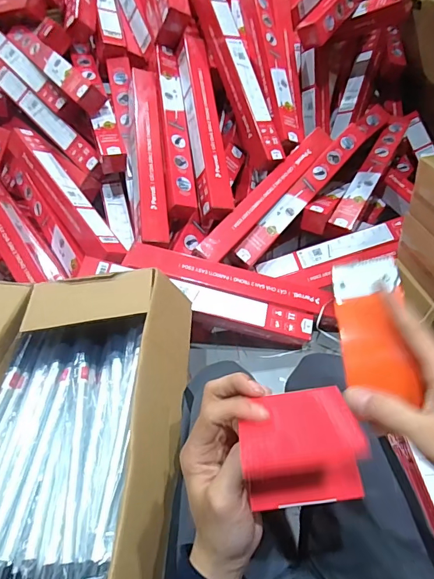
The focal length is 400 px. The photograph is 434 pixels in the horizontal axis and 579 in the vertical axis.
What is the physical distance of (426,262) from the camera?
109.7 cm

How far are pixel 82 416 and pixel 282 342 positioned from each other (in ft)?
2.08

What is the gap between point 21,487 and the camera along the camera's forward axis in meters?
0.72

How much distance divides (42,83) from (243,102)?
2.661 ft

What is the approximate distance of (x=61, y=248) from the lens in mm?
1417

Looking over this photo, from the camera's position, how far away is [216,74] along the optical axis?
5.071 ft

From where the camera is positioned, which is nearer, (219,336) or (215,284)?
(215,284)

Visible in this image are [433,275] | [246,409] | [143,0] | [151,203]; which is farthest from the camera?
[143,0]

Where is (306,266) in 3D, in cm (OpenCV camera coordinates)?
(31.0, -8.1, 138.0)

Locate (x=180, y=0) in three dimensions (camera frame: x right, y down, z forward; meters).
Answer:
(-0.134, -1.077, 1.465)

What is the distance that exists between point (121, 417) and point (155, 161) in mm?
865

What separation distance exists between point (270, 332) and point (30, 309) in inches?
25.44

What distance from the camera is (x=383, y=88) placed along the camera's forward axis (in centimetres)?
202.2

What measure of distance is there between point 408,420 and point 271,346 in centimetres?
102.7

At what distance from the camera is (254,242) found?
134.0 centimetres

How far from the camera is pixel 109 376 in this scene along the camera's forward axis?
88.5cm

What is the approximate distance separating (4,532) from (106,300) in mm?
481

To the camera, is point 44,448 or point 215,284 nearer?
point 44,448

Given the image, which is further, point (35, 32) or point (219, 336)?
point (35, 32)

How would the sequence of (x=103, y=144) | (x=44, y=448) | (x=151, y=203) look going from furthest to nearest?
(x=103, y=144)
(x=151, y=203)
(x=44, y=448)

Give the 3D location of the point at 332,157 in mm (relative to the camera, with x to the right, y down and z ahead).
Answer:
(431, -489, 1462)

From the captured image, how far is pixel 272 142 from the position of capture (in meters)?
1.40

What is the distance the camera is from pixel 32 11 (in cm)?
163.2
